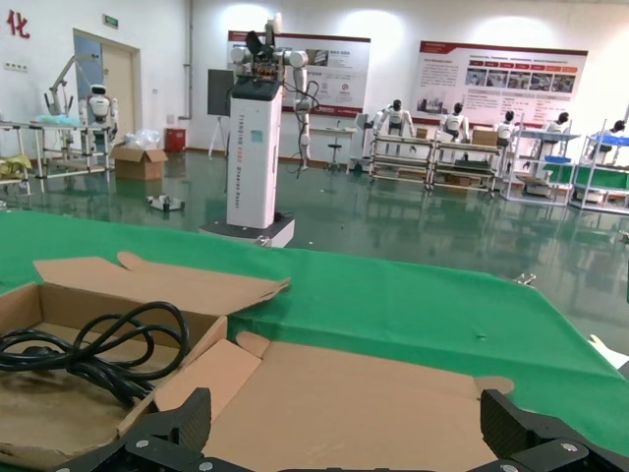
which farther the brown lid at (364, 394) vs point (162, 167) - Point (162, 167)
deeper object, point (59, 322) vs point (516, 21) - Point (516, 21)
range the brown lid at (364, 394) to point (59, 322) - 0.4 m
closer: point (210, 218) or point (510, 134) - Point (210, 218)
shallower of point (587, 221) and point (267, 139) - Point (267, 139)
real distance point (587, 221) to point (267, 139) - 4.8 m
